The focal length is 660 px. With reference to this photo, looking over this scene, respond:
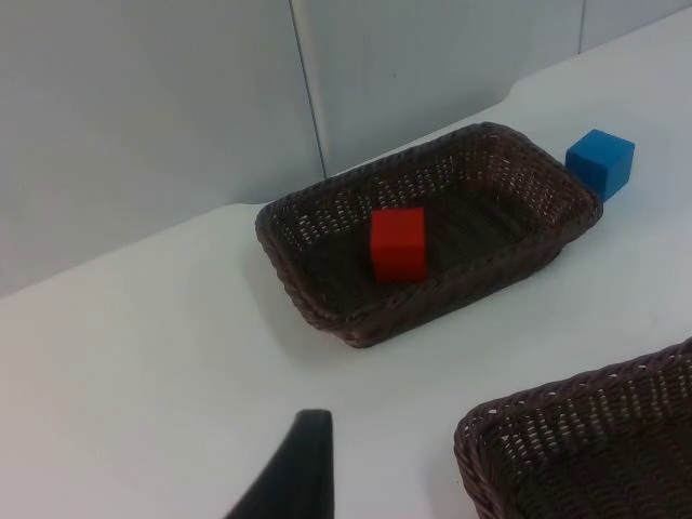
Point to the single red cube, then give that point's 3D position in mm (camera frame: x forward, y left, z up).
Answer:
[399, 244], at (598, -45, 24)

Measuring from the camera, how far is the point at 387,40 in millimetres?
764

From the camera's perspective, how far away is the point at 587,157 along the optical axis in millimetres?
682

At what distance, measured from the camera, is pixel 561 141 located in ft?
2.584

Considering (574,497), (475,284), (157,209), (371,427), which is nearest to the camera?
(574,497)

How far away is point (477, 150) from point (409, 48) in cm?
16.5

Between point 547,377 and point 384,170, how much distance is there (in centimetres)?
26.6

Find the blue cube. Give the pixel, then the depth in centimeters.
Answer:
[602, 162], 67.3 centimeters

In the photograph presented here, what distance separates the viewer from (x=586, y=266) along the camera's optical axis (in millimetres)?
641

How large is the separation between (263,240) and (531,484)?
1.039 ft

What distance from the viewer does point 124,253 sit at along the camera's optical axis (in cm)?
75.0

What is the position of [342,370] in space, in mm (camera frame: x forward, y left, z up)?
(592, 7, -88)

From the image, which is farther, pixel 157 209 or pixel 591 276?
pixel 157 209

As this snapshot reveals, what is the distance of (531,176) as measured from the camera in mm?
671

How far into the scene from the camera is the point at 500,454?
0.479m

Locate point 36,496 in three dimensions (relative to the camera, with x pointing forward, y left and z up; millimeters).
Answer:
(544, 255, -183)

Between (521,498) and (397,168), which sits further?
(397,168)

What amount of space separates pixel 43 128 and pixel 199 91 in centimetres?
15.4

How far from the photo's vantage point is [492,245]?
0.655 m
